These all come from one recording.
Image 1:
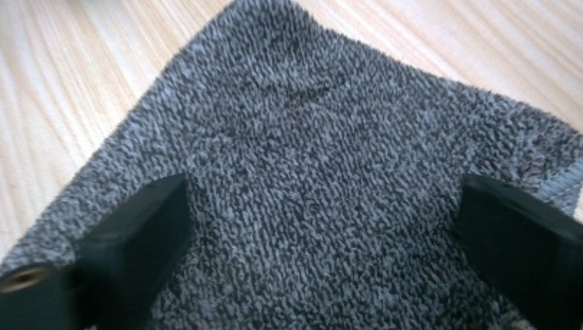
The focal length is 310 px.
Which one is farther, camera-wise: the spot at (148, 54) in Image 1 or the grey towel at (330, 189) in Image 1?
the spot at (148, 54) in Image 1
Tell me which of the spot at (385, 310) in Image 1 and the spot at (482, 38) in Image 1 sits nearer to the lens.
the spot at (385, 310) in Image 1
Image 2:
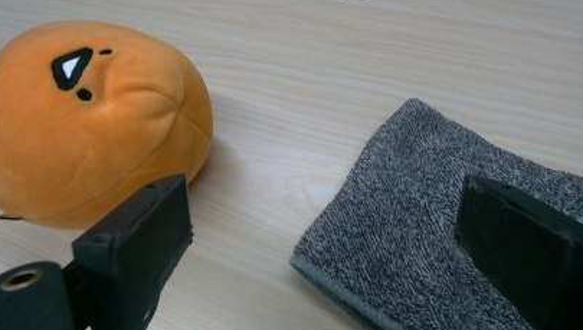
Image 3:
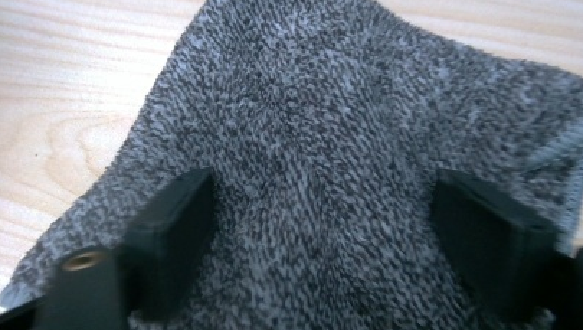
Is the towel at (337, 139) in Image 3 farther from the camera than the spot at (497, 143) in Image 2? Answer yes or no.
no
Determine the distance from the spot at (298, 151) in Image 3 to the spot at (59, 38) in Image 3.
128 millimetres
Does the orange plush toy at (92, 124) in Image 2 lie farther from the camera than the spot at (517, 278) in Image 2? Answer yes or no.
yes
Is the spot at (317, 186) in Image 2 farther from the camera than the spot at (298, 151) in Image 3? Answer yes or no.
yes
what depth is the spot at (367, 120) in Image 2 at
246 millimetres
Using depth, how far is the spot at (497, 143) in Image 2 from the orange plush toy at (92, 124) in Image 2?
255 millimetres
